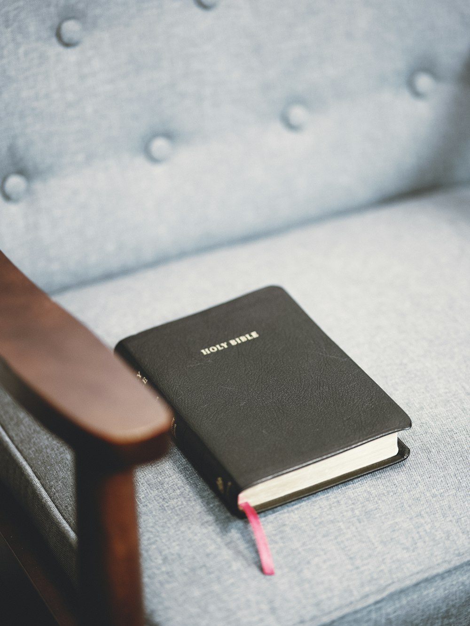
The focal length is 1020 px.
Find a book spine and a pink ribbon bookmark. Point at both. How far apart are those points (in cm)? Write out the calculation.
Book spine: at (192, 444), depth ≈ 62.2 cm
Pink ribbon bookmark: at (258, 537), depth ≈ 58.5 cm
Offset across the image ≈ 6.2 cm
Depth offset = 62.2 - 58.5 = 3.7 cm
Straight-line distance = √(offset across the image² + depth offset²) = √(6.2² + 3.7²) = 7.2 cm
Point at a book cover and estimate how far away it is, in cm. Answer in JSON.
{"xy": [261, 394], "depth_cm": 64.5}
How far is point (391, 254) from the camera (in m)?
0.84
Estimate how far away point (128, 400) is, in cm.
50.5
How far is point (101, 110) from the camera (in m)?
0.78
